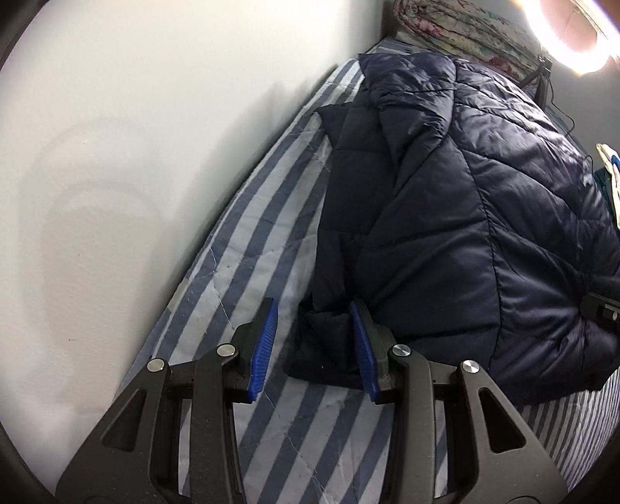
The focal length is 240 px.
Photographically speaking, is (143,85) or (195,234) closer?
(143,85)

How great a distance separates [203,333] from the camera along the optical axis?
0.459 feet

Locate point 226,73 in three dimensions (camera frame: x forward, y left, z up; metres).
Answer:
(0.133, 0.061, 0.128)

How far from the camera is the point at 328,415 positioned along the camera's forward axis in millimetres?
114

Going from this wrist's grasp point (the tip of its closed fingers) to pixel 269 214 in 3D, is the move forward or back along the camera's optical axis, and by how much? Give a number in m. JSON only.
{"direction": "forward", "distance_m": 0.055}

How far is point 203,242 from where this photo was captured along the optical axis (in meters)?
0.175

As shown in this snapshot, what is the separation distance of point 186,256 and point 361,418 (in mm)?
160

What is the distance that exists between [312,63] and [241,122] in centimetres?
15.9

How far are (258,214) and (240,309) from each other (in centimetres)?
7.6

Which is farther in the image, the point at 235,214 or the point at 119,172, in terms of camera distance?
the point at 235,214

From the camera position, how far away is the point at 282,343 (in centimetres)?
13.9

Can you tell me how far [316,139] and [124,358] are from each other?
254 millimetres

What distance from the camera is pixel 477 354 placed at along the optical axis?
83mm

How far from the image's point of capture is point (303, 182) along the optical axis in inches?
7.97

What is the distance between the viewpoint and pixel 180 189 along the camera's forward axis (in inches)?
5.38

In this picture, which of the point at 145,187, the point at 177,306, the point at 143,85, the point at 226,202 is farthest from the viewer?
the point at 226,202

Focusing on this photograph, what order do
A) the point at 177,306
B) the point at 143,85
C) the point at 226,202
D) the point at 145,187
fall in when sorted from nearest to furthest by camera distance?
the point at 143,85 → the point at 145,187 → the point at 177,306 → the point at 226,202

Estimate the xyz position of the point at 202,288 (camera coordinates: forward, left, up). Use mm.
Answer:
(154, 76, -29)

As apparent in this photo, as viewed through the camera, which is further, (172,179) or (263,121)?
(263,121)

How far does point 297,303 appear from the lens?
0.497 feet

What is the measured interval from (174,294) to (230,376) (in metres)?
0.110

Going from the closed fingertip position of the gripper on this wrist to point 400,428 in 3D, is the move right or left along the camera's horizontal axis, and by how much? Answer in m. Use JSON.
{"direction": "right", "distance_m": 0.023}

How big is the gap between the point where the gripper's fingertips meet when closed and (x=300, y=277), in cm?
3.5

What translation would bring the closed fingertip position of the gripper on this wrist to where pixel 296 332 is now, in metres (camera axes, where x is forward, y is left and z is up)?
(0.012, 0.008, -0.018)

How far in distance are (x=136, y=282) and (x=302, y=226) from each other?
0.413ft

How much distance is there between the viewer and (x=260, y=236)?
17.7 cm

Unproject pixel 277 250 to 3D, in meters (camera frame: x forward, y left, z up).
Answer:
(0.172, 0.024, -0.002)
